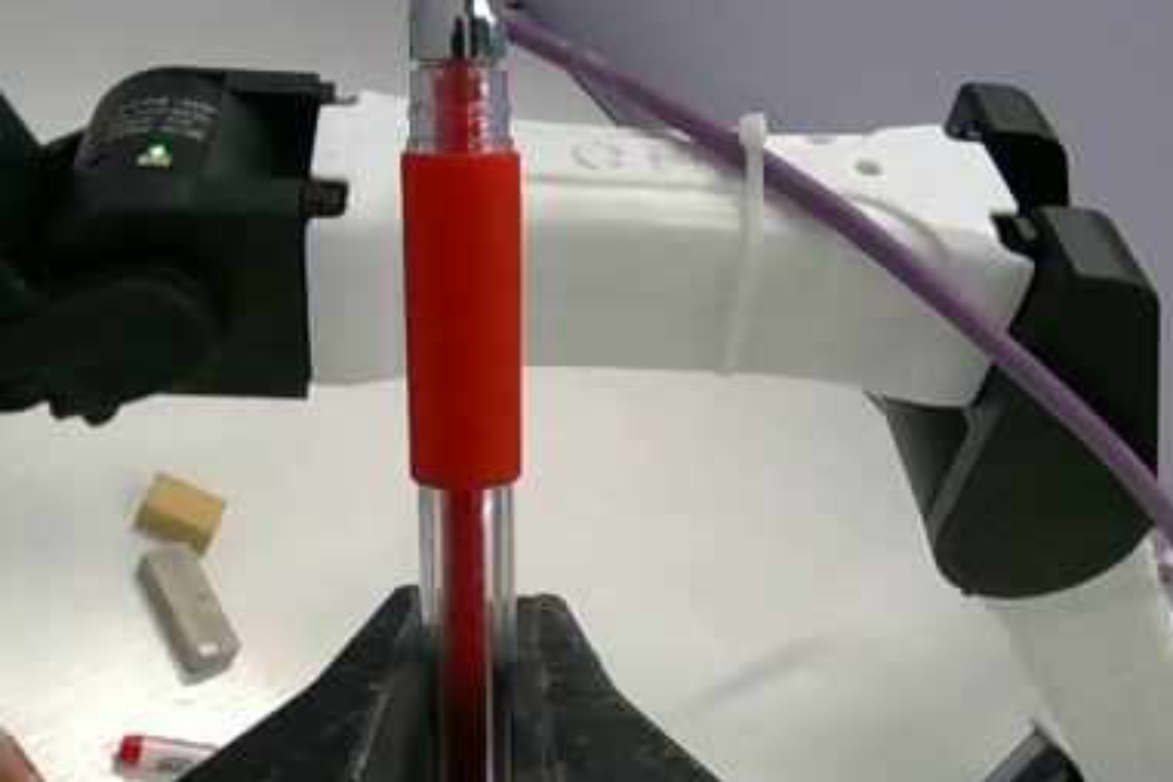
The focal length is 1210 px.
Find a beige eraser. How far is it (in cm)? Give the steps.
Location: (186, 512)
Edge pixels: (147, 498), (218, 528)
Span in the image = √((218 - 147)² + (528 - 498)²) = 77 px
Physical span ≈ 3.2 cm
Distance from the camera = focal length × physical span / span in the image = 1210 × 3.2 / 77 = 50.3 cm
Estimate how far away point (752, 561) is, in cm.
68.4
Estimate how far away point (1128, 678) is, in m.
0.440
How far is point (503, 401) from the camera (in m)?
0.105
